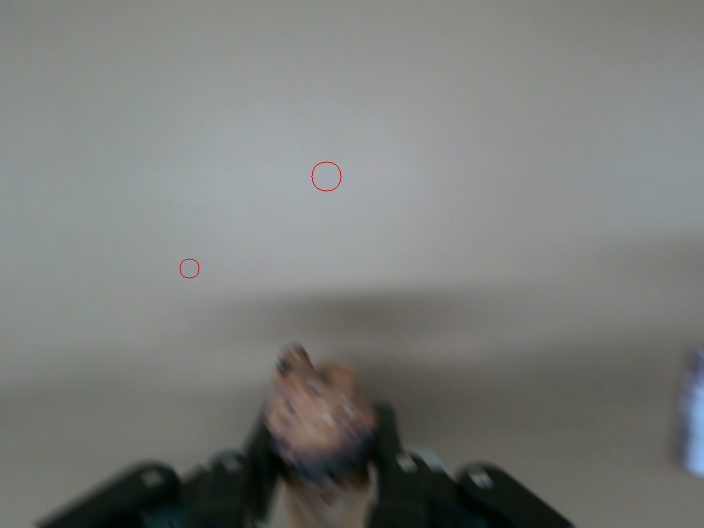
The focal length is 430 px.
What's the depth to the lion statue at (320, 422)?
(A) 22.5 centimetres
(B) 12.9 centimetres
B
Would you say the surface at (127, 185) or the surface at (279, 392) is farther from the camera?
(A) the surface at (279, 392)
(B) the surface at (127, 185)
B
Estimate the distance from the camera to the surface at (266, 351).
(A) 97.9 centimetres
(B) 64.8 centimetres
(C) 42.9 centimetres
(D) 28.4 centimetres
D
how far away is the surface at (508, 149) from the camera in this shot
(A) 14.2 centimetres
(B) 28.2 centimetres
B
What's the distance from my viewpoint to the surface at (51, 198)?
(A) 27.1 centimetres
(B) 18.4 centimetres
A
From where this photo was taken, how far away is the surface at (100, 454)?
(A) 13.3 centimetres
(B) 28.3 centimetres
B
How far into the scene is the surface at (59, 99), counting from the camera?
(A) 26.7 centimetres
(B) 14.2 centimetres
A
